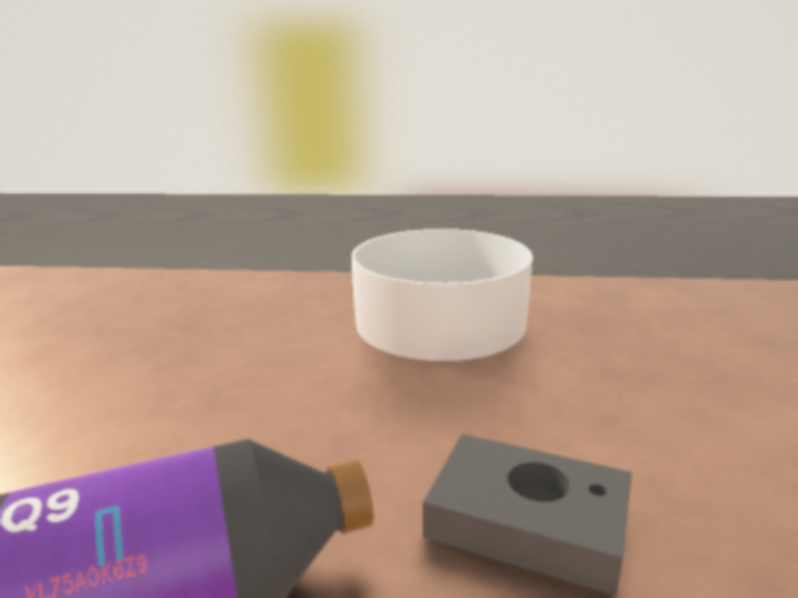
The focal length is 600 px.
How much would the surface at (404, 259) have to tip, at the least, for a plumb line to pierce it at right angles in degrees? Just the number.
89
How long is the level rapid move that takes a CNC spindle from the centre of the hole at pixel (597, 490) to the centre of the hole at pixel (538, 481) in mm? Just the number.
28
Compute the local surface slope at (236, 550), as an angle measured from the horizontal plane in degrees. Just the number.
63
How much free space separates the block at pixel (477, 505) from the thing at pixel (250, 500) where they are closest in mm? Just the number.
29
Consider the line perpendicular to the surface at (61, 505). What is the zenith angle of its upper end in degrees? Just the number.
8
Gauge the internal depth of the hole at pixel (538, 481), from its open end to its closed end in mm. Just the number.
15
